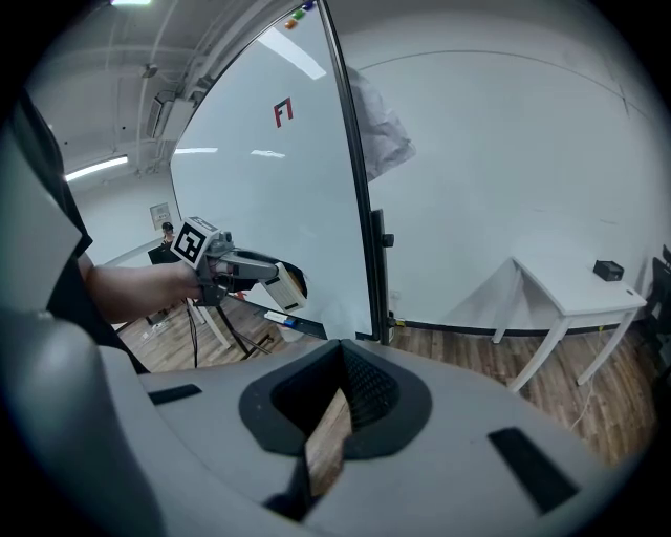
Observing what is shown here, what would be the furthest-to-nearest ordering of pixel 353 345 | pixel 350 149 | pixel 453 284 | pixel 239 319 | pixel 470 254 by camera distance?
pixel 239 319
pixel 453 284
pixel 470 254
pixel 350 149
pixel 353 345

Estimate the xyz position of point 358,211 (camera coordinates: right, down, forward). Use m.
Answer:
(0.037, -0.100, 0.285)

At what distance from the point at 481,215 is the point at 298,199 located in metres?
1.154

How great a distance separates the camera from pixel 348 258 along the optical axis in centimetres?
33.7

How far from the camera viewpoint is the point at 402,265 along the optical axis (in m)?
1.203

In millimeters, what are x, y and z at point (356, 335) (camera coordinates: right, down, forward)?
(53, 198, 422)

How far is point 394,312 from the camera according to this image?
141.6 centimetres

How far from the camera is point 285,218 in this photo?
14.38 inches

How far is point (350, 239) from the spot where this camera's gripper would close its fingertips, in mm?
237

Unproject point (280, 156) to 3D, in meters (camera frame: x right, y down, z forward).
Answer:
(-0.129, -0.241, 0.301)

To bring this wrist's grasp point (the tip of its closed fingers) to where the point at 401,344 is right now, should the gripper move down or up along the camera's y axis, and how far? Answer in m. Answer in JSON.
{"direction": "down", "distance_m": 0.644}

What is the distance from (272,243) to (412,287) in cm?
117.3

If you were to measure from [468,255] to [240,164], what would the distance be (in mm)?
1356

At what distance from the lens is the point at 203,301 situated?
24.9 cm

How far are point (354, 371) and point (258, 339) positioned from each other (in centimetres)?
189.6

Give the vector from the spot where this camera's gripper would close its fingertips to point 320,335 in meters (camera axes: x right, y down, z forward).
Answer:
(-0.047, 0.157, 0.341)

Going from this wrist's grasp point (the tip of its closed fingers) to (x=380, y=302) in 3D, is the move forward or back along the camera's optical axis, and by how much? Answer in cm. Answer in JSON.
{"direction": "forward", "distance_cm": 22.9}

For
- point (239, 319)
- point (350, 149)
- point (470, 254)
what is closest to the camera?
point (350, 149)

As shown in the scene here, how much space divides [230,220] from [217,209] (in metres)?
0.097

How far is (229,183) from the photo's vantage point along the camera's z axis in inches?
16.09

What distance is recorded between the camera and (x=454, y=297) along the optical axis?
1.109 m

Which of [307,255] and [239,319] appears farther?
[239,319]

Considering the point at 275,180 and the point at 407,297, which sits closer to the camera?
the point at 275,180

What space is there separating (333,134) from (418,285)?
124.6 cm

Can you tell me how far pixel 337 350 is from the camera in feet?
0.314

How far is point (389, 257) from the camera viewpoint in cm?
121.9

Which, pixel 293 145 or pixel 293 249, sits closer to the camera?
pixel 293 145
